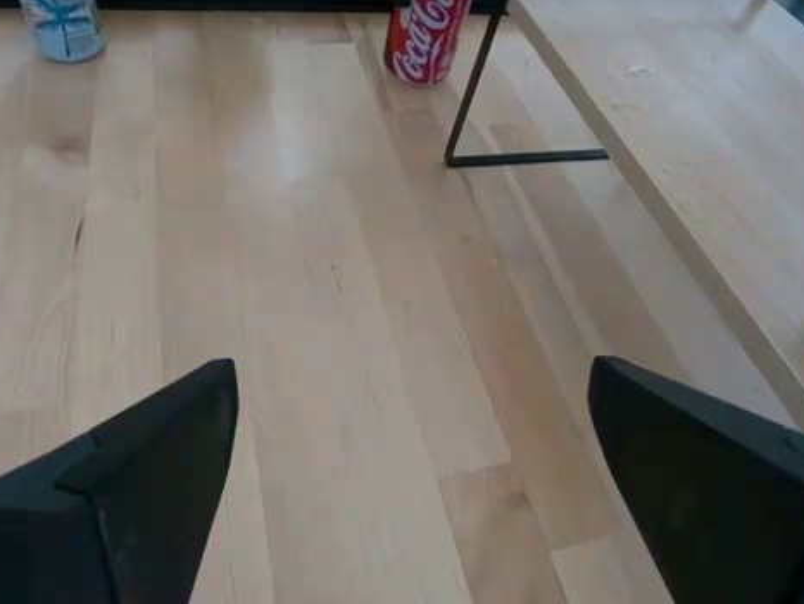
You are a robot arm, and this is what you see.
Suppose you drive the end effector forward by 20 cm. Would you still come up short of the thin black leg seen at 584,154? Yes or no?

yes

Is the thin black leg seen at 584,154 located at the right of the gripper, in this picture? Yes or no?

yes

